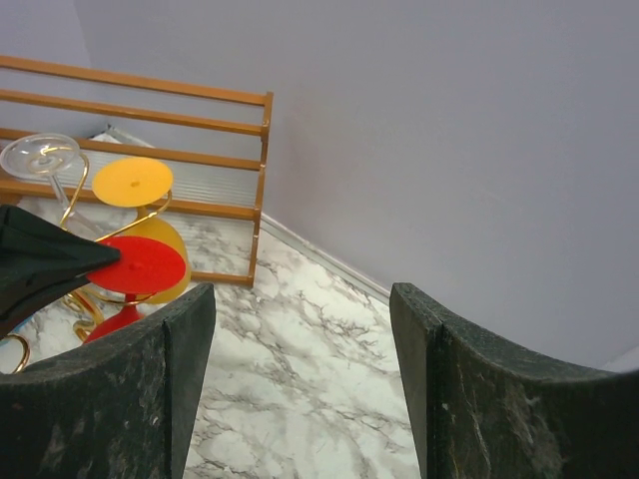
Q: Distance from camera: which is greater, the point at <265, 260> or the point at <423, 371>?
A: The point at <265, 260>
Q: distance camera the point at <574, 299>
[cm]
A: Roughly 60 cm
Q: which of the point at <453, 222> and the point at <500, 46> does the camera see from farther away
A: The point at <453, 222>
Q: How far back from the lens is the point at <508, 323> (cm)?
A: Roughly 70 cm
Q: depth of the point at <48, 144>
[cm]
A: Roughly 41 cm
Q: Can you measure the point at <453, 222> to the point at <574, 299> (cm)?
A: Roughly 22 cm
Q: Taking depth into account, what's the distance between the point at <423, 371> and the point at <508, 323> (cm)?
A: Roughly 67 cm
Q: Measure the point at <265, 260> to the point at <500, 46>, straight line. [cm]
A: Roughly 54 cm
